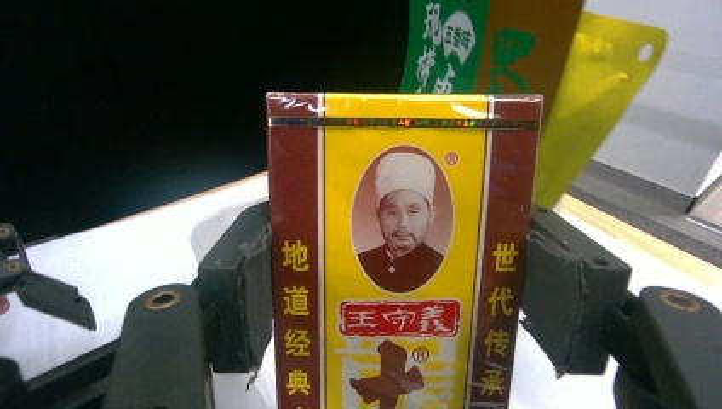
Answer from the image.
Query: For my depth test, please say which of the point at (31, 237) and the box seen at (404, 256) is the farther object. Answer in JSON.
Result: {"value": "point at (31, 237)"}
Query: Please determine whether the point at (629, 137) is closer to the camera than the point at (305, 268). Answer in JSON.
Result: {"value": false}
Query: please estimate depth for the point at (600, 268)
Report lengths in millimeters. A rough figure will do. Answer in JSON.
Result: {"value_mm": 66}
